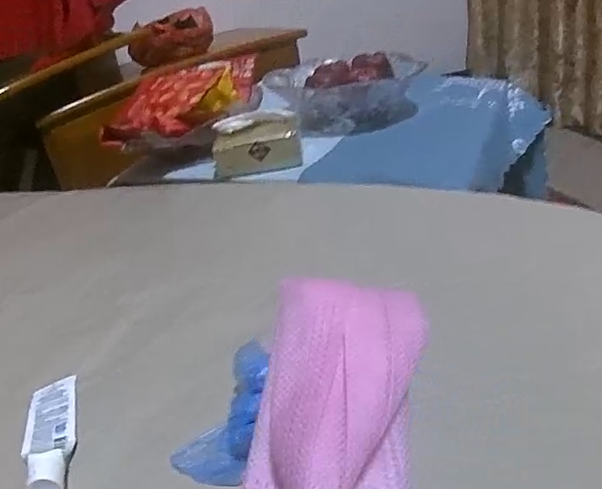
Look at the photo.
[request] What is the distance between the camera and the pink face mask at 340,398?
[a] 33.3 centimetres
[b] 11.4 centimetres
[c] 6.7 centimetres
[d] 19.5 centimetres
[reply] [b] 11.4 centimetres
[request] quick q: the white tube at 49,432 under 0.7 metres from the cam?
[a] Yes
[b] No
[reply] [a] Yes
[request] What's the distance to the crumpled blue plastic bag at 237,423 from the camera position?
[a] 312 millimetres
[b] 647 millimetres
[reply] [a] 312 millimetres
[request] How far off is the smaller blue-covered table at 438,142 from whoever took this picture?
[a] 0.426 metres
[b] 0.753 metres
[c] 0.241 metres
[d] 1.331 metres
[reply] [b] 0.753 metres
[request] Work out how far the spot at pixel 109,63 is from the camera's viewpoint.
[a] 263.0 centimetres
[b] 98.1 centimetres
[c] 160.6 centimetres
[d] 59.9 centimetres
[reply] [c] 160.6 centimetres
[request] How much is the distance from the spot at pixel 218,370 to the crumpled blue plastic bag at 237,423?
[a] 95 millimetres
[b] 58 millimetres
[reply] [a] 95 millimetres
